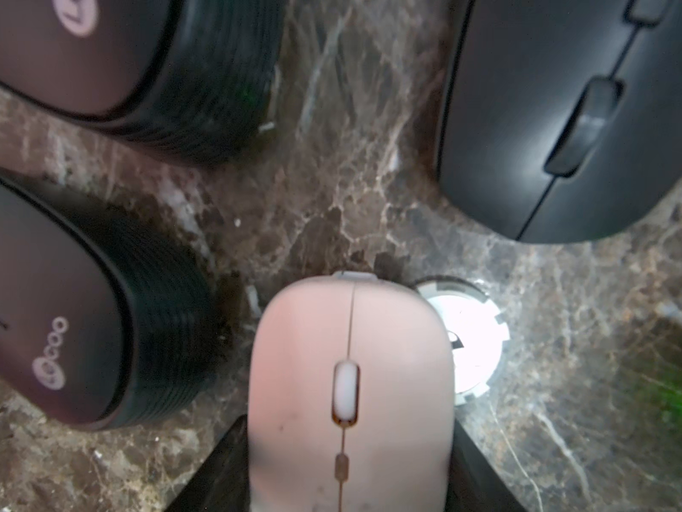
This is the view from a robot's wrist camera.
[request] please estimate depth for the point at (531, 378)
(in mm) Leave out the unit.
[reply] 93
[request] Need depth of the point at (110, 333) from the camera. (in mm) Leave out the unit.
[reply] 72
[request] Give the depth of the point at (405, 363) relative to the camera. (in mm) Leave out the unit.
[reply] 71
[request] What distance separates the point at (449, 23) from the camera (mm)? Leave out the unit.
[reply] 79
